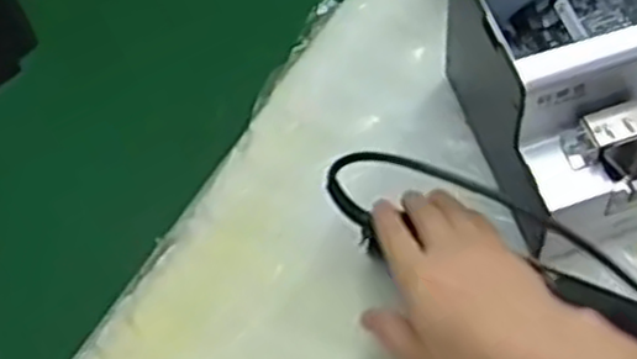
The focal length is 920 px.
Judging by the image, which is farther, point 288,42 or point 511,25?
point 288,42

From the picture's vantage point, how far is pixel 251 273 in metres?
0.663

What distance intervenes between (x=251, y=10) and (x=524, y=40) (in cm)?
26.9

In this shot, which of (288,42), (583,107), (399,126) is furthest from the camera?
(288,42)

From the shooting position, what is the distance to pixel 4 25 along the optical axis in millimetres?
796

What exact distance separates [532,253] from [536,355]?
0.150 meters

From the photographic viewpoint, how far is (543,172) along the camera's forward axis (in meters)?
0.602

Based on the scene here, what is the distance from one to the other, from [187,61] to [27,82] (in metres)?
0.131

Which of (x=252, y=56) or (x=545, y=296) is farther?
(x=252, y=56)

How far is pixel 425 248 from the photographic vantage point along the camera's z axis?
0.564 m

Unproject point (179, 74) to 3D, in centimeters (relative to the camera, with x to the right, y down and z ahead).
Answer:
(-11.8, -9.2, 81.7)

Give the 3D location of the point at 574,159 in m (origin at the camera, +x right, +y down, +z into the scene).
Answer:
(0.173, -0.013, 0.606)

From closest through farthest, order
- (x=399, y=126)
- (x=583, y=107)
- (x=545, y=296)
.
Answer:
(x=545, y=296)
(x=583, y=107)
(x=399, y=126)

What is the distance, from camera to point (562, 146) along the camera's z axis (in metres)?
0.604

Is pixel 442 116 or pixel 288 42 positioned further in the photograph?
pixel 288 42

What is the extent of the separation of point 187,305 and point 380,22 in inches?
11.38

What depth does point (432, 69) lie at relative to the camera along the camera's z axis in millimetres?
741

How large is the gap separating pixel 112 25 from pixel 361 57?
0.230m

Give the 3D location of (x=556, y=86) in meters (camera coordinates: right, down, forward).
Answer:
(0.152, -0.059, 0.572)

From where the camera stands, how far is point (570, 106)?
1.984 ft

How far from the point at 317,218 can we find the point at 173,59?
0.772ft

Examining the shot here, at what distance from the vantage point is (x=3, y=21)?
2.598ft

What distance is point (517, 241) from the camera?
640mm
